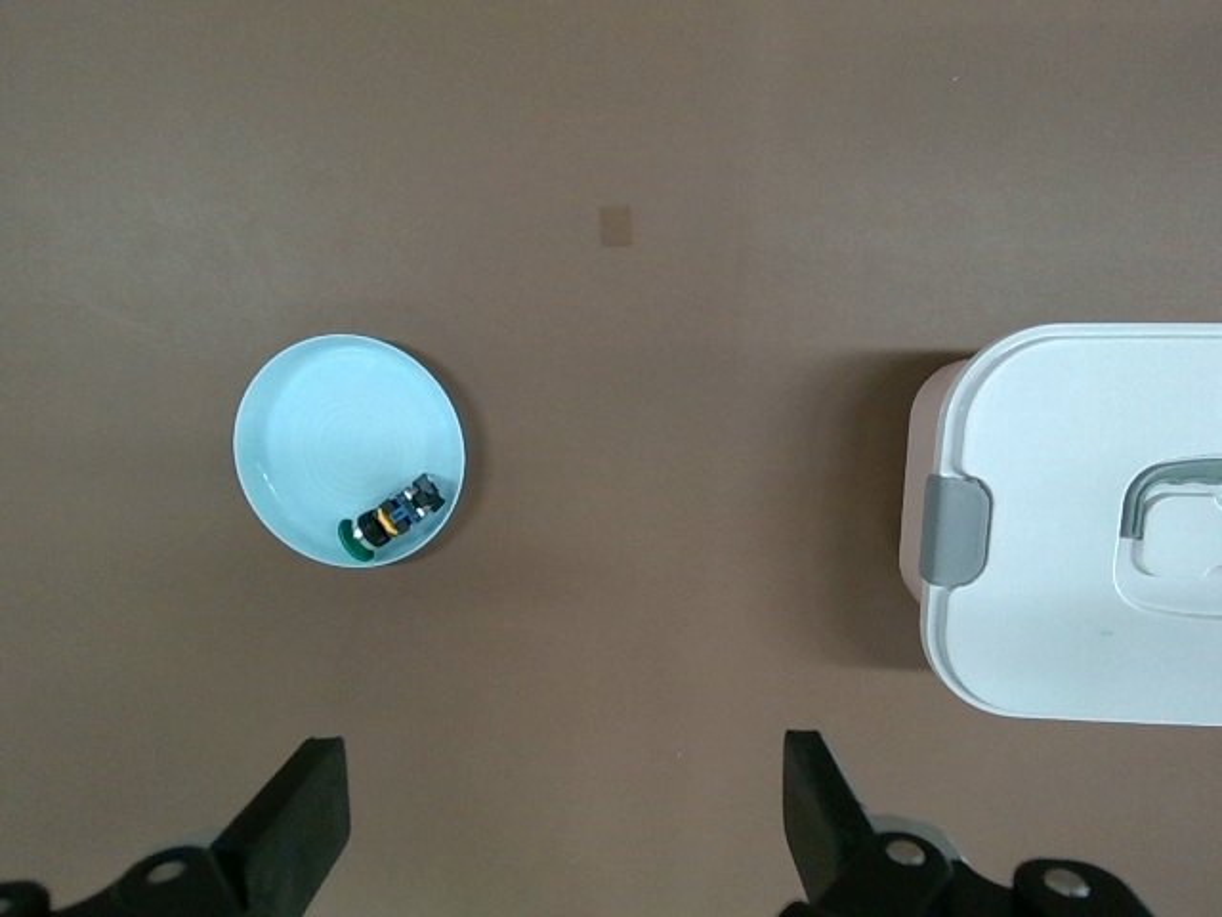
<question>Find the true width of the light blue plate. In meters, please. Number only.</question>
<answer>0.187</answer>
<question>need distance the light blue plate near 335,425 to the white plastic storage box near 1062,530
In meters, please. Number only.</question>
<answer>0.519</answer>
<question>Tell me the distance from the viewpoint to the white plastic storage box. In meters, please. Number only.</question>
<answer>0.428</answer>
